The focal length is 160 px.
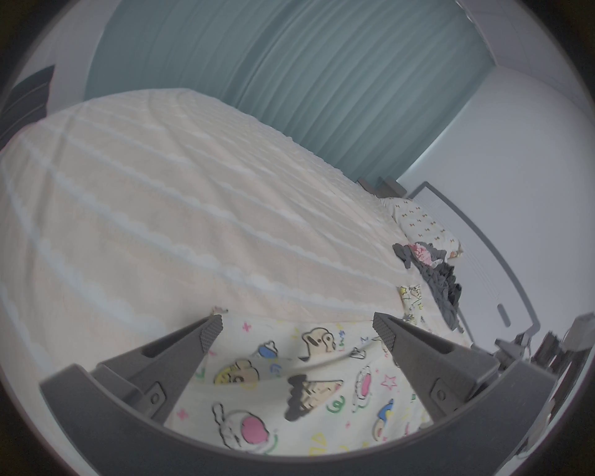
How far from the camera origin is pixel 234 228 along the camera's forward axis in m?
0.202

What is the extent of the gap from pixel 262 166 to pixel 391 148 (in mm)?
1552

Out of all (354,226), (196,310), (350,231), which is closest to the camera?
(196,310)

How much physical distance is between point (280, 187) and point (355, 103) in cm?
126.5

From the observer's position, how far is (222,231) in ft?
0.617

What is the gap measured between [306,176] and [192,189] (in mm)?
397

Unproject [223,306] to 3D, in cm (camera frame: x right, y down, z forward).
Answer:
(-6.6, 6.2, 13.3)

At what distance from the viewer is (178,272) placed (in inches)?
5.00

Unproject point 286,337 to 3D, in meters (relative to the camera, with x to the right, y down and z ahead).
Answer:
(-0.009, 0.095, 0.139)

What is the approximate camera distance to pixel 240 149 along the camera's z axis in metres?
0.384

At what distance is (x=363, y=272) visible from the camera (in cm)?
31.7

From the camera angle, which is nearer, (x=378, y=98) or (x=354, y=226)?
(x=354, y=226)

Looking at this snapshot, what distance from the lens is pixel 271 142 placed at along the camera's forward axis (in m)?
0.614

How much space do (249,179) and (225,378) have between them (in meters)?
0.309

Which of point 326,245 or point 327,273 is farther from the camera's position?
point 326,245

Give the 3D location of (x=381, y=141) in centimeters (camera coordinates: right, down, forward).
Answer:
(79.5, -90.7, 126.0)

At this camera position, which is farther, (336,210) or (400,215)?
(400,215)

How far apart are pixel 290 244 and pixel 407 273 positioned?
49.7 centimetres

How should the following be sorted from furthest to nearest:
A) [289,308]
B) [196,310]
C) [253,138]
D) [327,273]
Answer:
[253,138], [327,273], [289,308], [196,310]

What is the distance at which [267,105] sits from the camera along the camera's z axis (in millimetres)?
972

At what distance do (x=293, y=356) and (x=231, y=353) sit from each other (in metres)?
0.057

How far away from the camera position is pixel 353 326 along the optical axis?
192 millimetres

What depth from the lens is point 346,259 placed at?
1.029 feet
